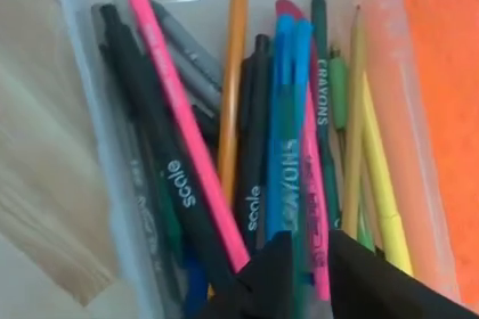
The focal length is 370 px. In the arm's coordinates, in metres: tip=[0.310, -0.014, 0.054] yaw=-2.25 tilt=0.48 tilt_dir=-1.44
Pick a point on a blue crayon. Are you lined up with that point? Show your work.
Blue crayon: at (291, 180)
Going straight down, the gripper lands at: (261, 223)
Error right in the picture ≈ 0.013 m
Error up in the picture ≈ 0.018 m
Picture right, in the arm's axes = (cos(yaw), sin(yaw)) = (cos(-2.25), sin(-2.25)) = (-0.628, -0.778)
Picture up, in the arm's axes = (-sin(yaw), cos(yaw)) = (0.778, -0.628)
Move = error right · picture right + error up · picture up = 0.013 · (-0.628, -0.778) + 0.018 · (0.778, -0.628) = (0.006, -0.021) m
Goal = tip + move = (0.310, -0.014) + (0.006, -0.021) = (0.316, -0.035) m
Length of the move = √(0.006² + (-0.021)²) = 0.022 m
Lined up (within 0.02 m)? 0.022 ≥ 0.02, so no
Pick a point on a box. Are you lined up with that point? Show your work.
Box: at (114, 111)
Going straight down, the gripper lands at: (261, 223)
Error right in the picture ≈ -0.057 m
Error up in the picture ≈ 0.045 m
Picture right, in the arm's axes = (cos(yaw), sin(yaw)) = (cos(-2.25), sin(-2.25)) = (-0.628, -0.778)
Picture up, in the arm's axes = (-sin(yaw), cos(yaw)) = (0.778, -0.628)
Move = error right · picture right + error up · picture up = -0.057 · (-0.628, -0.778) + 0.045 · (0.778, -0.628) = (0.071, 0.016) m
Goal = tip + move = (0.310, -0.014) + (0.071, 0.016) = (0.381, 0.002) m
Length of the move = √(0.071² + 0.016²) = 0.073 m
Lined up (within 0.02 m)? 0.073 ≥ 0.02, so no
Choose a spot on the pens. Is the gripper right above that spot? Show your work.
Pens: at (250, 146)
Going straight down, the gripper lands at: (261, 223)
Error right in the picture ≈ -0.004 m
Error up in the picture ≈ 0.033 m
Picture right, in the arm's axes = (cos(yaw), sin(yaw)) = (cos(-2.25), sin(-2.25)) = (-0.628, -0.778)
Picture up, in the arm's axes = (-sin(yaw), cos(yaw)) = (0.778, -0.628)
Move = error right · picture right + error up · picture up = -0.004 · (-0.628, -0.778) + 0.033 · (0.778, -0.628) = (0.028, -0.018) m
Goal = tip + move = (0.310, -0.014) + (0.028, -0.018) = (0.338, -0.032) m
Length of the move = √(0.028² + (-0.018)²) = 0.033 m
Lined up (within 0.02 m)? 0.033 ≥ 0.02, so no
